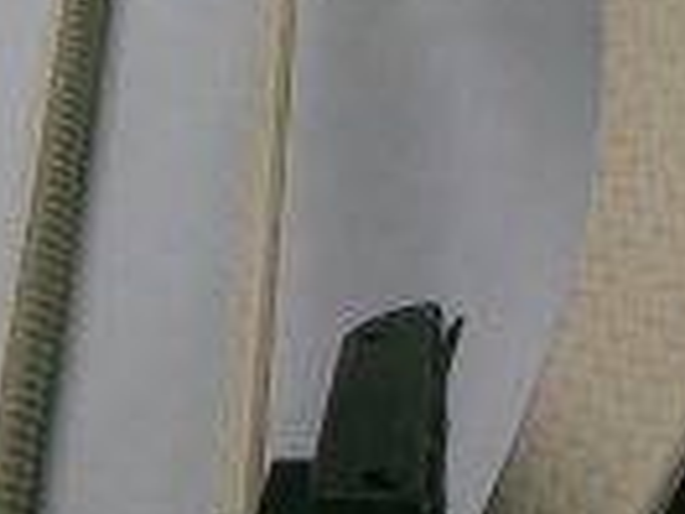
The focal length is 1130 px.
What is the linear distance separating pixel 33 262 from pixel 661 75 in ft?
0.384

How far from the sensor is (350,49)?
0.172 meters

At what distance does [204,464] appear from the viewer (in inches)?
5.79

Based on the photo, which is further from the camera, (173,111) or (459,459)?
(173,111)

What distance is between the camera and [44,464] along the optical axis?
0.158 meters

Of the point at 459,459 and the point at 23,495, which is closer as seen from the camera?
the point at 459,459

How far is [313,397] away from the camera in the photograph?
14.4 cm

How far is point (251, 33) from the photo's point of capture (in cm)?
17.6

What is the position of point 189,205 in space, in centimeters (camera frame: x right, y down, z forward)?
(-2.2, -0.7, 16.9)

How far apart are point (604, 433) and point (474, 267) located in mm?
67

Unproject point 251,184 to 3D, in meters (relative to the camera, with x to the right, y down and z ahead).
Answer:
(-0.012, -0.010, 0.160)

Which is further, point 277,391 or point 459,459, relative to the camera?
point 277,391

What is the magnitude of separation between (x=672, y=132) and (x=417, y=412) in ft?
0.091

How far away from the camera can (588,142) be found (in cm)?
14.9

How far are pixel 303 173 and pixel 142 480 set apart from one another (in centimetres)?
4.9

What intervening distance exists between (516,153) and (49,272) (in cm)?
7.3

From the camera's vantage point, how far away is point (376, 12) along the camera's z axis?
17.3cm

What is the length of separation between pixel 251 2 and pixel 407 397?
0.112m

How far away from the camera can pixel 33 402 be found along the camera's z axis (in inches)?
6.46

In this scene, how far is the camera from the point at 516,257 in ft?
0.477

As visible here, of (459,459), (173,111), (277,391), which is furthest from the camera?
(173,111)

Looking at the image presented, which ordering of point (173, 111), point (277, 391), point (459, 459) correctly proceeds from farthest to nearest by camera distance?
point (173, 111) > point (277, 391) > point (459, 459)

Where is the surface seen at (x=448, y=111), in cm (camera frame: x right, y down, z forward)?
(1.5, -2.0, 16.0)
